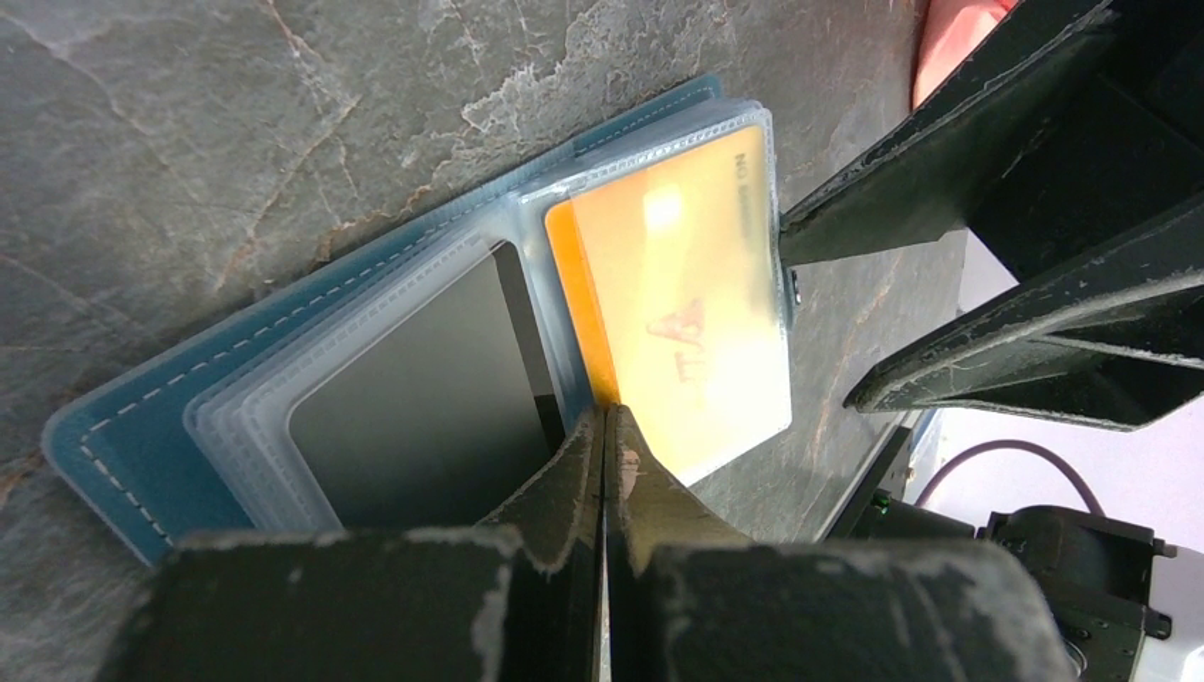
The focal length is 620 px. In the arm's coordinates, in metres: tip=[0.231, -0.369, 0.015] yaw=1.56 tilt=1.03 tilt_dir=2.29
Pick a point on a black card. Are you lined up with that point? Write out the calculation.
Black card: at (412, 384)
Going straight down, the gripper lands at: (578, 412)
Gap right in the picture ≈ -0.056 m
Gap up in the picture ≈ 0.026 m
Picture right, in the arm's axes = (cos(yaw), sin(yaw)) = (cos(1.56), sin(1.56)) = (0.011, 1.000)
Picture up, in the arm's axes = (-sin(yaw), cos(yaw)) = (-1.000, 0.011)
Move = gap right × picture right + gap up × picture up = -0.056 × (0.011, 1.000) + 0.026 × (-1.000, 0.011) = (-0.027, -0.056) m
New position = tip + move = (0.231, -0.369) + (-0.027, -0.056) = (0.204, -0.425) m
Length of the move = √((-0.027)² + (-0.056)²) = 0.062 m
Lined up (within 0.02 m)? 0.062 ≥ 0.02, so no
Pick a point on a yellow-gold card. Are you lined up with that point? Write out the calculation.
Yellow-gold card: at (696, 313)
Going straight down, the gripper lands at: (578, 412)
Gap right in the picture ≈ 0.019 m
Gap up in the picture ≈ 0.025 m
Picture right, in the arm's axes = (cos(yaw), sin(yaw)) = (cos(1.56), sin(1.56)) = (0.011, 1.000)
Picture up, in the arm's axes = (-sin(yaw), cos(yaw)) = (-1.000, 0.011)
Move = gap right × picture right + gap up × picture up = 0.019 × (0.011, 1.000) + 0.025 × (-1.000, 0.011) = (-0.025, 0.019) m
New position = tip + move = (0.231, -0.369) + (-0.025, 0.019) = (0.206, -0.350) m
Length of the move = √((-0.025)² + 0.019²) = 0.031 m
Lined up (within 0.02 m)? 0.031 ≥ 0.02, so no
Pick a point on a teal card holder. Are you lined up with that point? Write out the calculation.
Teal card holder: at (114, 441)
Going straight down, the gripper lands at: (578, 412)
Gap right in the picture ≈ -0.091 m
Gap up in the picture ≈ 0.027 m (measured in the arm's xy plane; from this camera angle, the point appears below the landing spot)
Picture right, in the arm's axes = (cos(yaw), sin(yaw)) = (cos(1.56), sin(1.56)) = (0.011, 1.000)
Picture up, in the arm's axes = (-sin(yaw), cos(yaw)) = (-1.000, 0.011)
Move = gap right × picture right + gap up × picture up = -0.091 × (0.011, 1.000) + 0.027 × (-1.000, 0.011) = (-0.028, -0.091) m
New position = tip + move = (0.231, -0.369) + (-0.028, -0.091) = (0.203, -0.460) m
Length of the move = √((-0.028)² + (-0.091)²) = 0.095 m
Lined up (within 0.02 m)? 0.095 ≥ 0.02, so no
